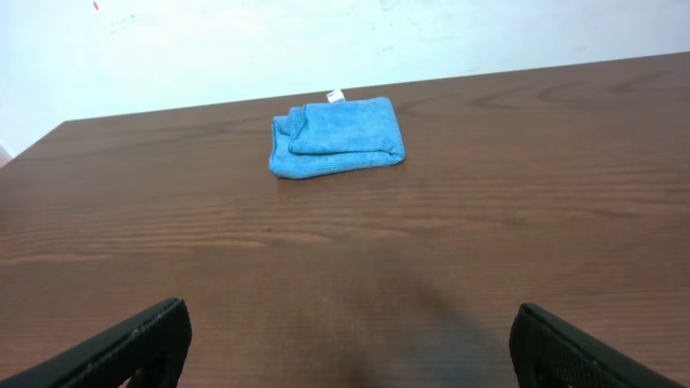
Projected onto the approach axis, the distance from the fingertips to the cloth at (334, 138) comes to 33.4 cm.
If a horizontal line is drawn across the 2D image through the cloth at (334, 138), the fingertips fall below it.
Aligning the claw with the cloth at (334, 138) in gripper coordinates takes 1.6 cm left and 5.2 cm down.
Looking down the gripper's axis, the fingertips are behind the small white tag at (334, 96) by 43.4 cm.
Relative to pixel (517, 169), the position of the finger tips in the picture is lower.
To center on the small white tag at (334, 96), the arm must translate left.
